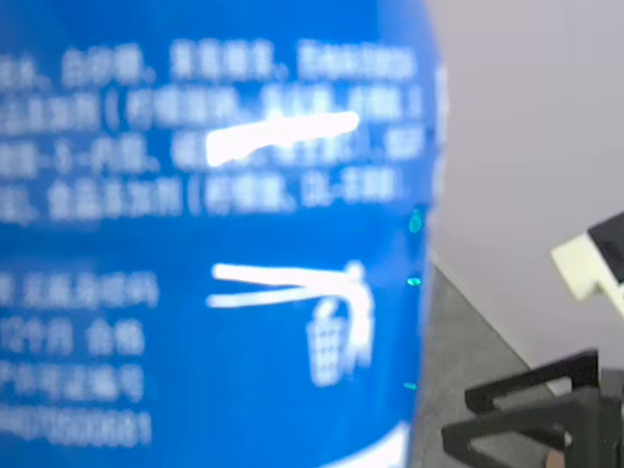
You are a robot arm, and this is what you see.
Q: Identify the one closer to the camera: the spot at column 585, row 447 or the spot at column 532, row 63.
A: the spot at column 585, row 447 B: the spot at column 532, row 63
A: A: the spot at column 585, row 447
Q: which of the spot at column 561, row 399 and the spot at column 476, row 258 does the camera see from farther away
A: the spot at column 476, row 258 B: the spot at column 561, row 399
A: A: the spot at column 476, row 258
Q: Compute the norm of the vector from the spot at column 532, row 63 to the spot at column 178, row 168.
A: 0.840 metres B: 0.397 metres C: 0.187 metres
A: A: 0.840 metres
Q: What's the range from the camera to the spot at column 522, row 92?
A: 0.838 metres B: 2.701 metres C: 1.504 metres D: 4.850 metres
A: A: 0.838 metres
Q: depth of the spot at column 178, row 168
A: 0.045 metres B: 0.066 metres
A: A: 0.045 metres
